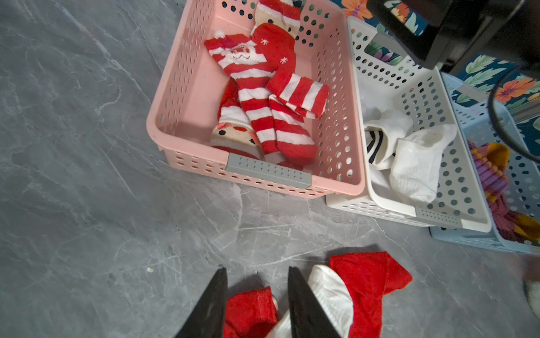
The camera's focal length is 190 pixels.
[INFO] claw alignment to the pink basket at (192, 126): left by 9 cm, up by 3 cm
[INFO] the fuzzy red fabric sock at (372, 273) fingertip range: 22 cm
[INFO] end effector approach offset of the pink basket: 18 cm
